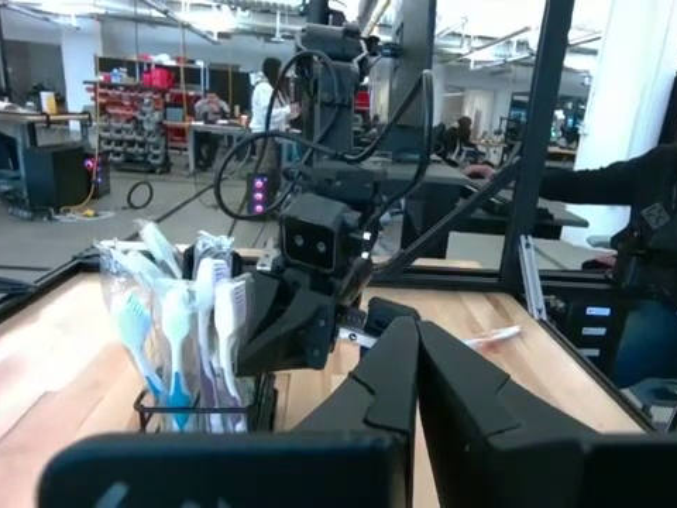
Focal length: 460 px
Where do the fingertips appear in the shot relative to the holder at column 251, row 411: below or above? Above.
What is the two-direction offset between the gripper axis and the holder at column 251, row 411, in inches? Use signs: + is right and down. [-3.5, 5.5]
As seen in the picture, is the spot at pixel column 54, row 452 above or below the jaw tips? Below.
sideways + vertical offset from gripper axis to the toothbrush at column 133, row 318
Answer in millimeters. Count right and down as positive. [-136, 56]
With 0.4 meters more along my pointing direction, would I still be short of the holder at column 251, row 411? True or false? False.
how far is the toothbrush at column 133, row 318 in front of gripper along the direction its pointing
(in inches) 4.6
